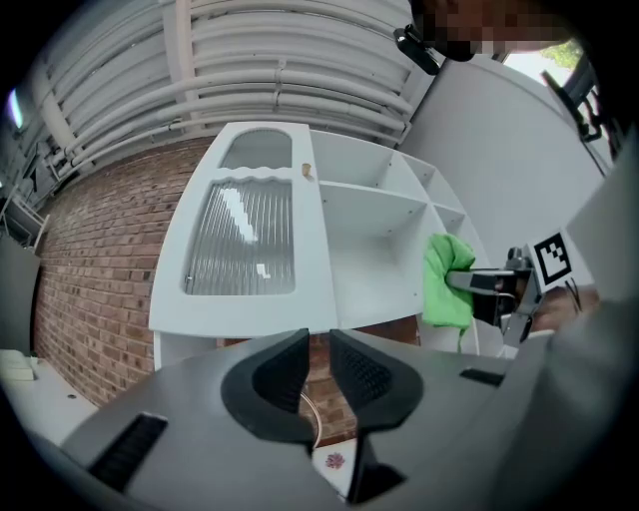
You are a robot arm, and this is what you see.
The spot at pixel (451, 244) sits 0.19 metres from the camera.
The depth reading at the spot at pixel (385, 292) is 0.53 metres.
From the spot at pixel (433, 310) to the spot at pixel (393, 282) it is 0.41 metres.
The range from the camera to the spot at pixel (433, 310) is 0.17 metres.
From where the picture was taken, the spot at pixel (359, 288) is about 0.52 metres away.
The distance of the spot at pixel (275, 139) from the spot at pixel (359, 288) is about 0.57 metres.
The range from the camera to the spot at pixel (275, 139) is 0.39 metres.
